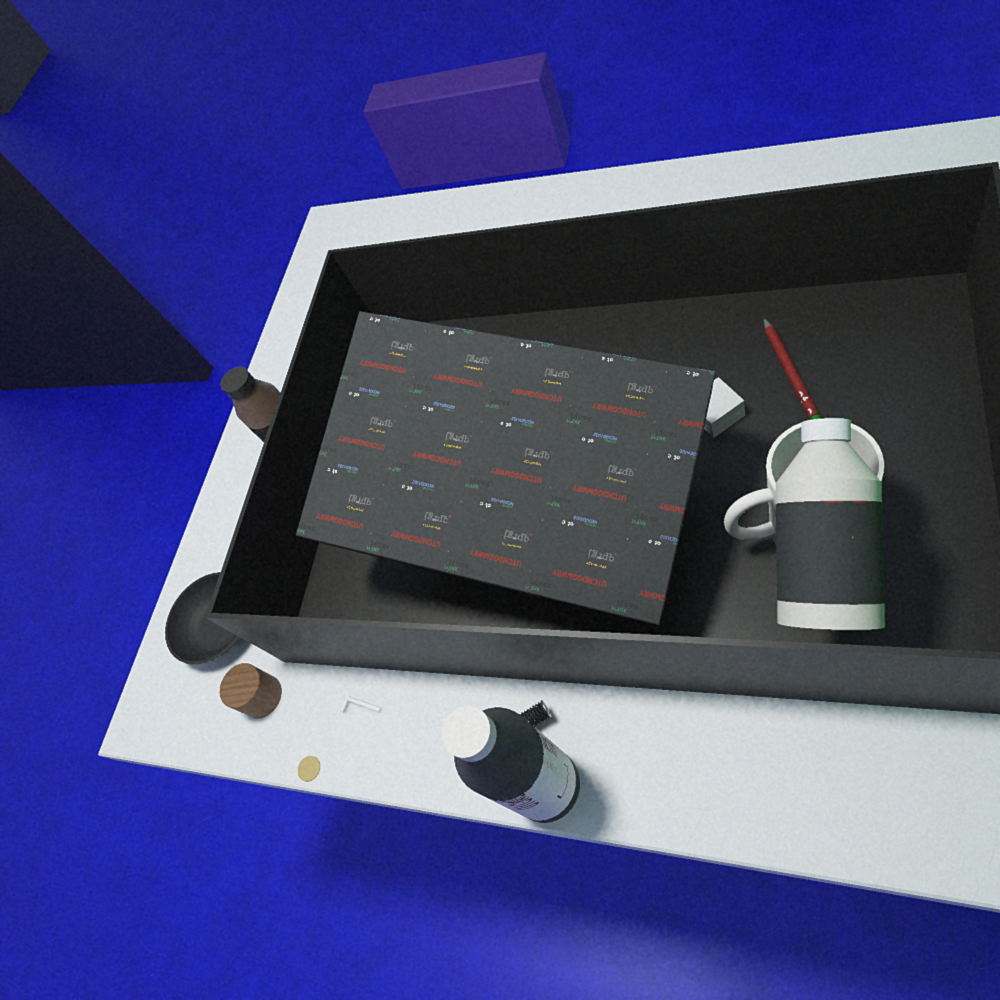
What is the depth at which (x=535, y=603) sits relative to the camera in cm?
69.3

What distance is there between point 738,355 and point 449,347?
0.934 ft

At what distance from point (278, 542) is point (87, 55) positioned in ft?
10.276

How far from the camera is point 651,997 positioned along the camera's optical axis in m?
1.044

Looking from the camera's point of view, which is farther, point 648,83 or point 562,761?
point 648,83

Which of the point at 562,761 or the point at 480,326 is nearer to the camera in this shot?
the point at 562,761

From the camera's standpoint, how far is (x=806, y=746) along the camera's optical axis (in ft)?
1.892

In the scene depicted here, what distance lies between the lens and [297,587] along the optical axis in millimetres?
762

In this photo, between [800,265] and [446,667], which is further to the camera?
[800,265]

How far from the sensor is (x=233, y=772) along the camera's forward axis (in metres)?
0.709

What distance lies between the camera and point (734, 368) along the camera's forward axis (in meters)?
0.744

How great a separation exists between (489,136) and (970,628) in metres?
1.593

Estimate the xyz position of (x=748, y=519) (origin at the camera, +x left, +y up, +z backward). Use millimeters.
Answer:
(-208, -16, -669)

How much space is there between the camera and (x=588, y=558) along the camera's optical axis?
591mm

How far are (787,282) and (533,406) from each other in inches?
12.38

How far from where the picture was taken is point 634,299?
0.814 meters

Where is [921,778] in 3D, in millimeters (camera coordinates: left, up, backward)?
(-287, -190, -545)
